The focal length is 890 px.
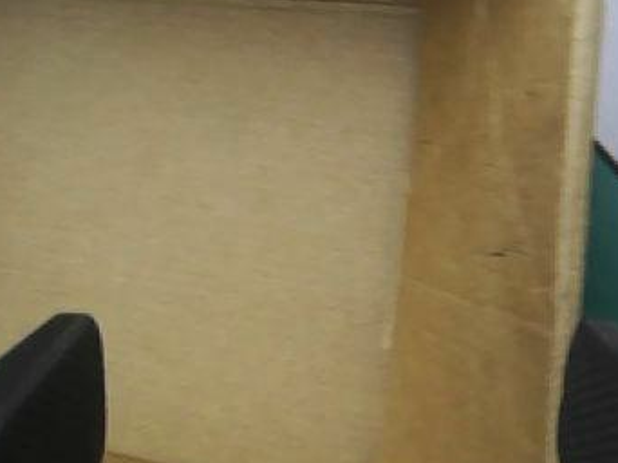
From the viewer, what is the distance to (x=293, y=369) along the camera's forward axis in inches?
13.16

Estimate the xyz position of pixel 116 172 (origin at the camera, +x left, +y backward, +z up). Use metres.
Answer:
(0.077, -0.356, 0.024)

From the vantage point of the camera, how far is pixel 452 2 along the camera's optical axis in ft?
0.936

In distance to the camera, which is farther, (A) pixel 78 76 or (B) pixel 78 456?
(A) pixel 78 76

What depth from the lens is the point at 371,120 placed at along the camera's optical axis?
32.3 cm

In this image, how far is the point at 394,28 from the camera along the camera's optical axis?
32.0cm

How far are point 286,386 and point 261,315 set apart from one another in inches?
1.07

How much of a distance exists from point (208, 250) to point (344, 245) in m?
0.054

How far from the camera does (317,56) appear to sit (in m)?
0.328

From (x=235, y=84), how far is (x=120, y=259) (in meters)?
0.084

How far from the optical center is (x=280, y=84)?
333 mm

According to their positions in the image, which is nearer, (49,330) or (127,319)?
(49,330)

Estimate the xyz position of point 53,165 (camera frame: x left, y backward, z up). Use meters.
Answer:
(0.104, -0.365, 0.027)

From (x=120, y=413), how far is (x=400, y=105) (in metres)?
0.161

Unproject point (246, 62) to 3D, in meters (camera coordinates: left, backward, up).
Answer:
(0.024, -0.337, 0.065)

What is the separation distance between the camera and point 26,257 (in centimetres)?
37.0

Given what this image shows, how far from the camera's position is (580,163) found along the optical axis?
0.207 metres

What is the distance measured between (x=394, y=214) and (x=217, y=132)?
7.6 cm

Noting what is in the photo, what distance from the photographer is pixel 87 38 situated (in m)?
0.359

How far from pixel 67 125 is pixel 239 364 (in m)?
0.119
